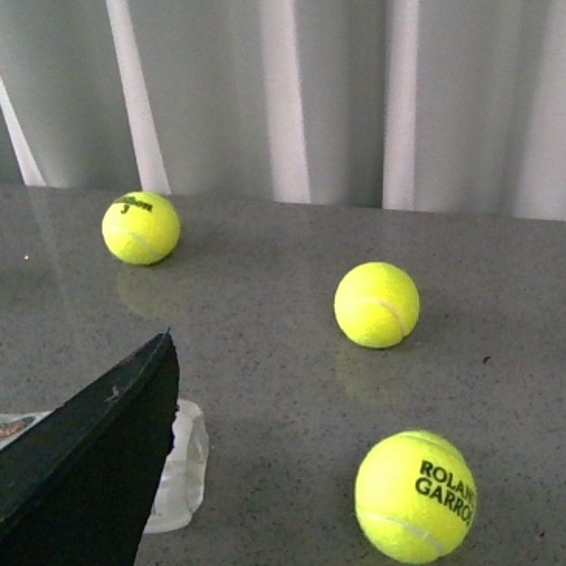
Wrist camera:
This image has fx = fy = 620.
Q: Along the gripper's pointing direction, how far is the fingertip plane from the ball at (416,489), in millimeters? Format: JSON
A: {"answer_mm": 125}
